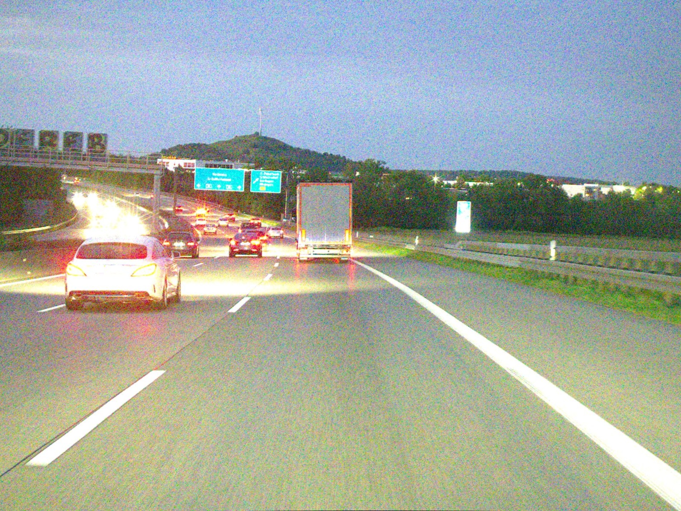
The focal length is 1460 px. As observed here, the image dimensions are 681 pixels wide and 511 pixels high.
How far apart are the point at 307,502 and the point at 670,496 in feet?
6.86

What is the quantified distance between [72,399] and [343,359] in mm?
4866

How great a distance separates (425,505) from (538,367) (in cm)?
835

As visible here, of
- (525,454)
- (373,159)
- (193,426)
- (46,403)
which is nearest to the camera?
(525,454)

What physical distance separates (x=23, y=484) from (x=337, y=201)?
59123mm

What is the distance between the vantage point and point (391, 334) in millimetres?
21327

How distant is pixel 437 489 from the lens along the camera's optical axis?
28.5 ft

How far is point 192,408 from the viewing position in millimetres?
12392

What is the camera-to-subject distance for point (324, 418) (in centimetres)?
1189

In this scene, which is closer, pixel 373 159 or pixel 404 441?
pixel 404 441

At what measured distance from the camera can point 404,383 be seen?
14.6 meters

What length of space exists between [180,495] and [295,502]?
712mm

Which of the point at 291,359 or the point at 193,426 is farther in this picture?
the point at 291,359

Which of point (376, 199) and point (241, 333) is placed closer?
point (241, 333)

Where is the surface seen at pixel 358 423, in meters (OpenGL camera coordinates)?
(0.14, -1.32, -11.50)

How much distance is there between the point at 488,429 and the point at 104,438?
115 inches

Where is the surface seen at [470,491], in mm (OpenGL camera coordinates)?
(762, -1367, -8509)

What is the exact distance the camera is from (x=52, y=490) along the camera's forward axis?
28.2ft

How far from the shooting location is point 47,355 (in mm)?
17431

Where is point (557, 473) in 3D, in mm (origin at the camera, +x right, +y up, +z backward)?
(1368, -1364, -9186)

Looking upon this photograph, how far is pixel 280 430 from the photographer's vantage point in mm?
11107

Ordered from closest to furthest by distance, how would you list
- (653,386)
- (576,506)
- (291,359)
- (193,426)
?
(576,506), (193,426), (653,386), (291,359)

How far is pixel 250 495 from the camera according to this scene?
8.42m
